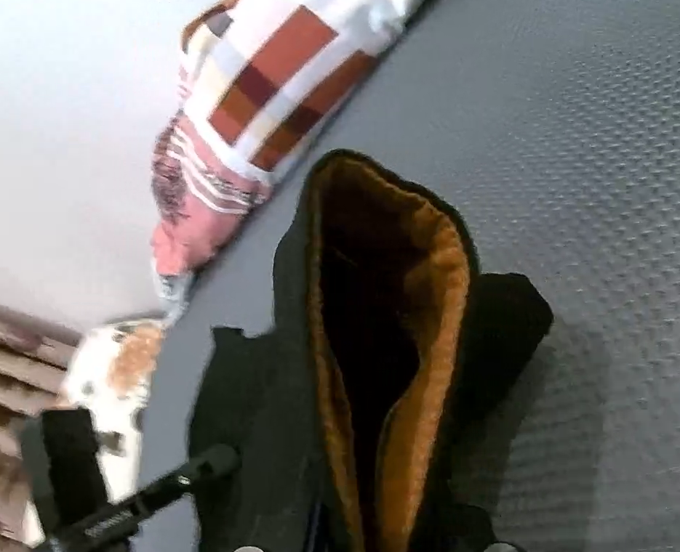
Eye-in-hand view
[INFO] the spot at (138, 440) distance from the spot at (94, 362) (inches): 12.0
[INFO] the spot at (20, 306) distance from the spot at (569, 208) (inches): 56.3
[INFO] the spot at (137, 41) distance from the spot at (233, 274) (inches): 15.5
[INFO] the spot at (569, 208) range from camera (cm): 15.5
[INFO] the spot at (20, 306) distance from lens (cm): 111.3
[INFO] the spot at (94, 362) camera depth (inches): 39.2
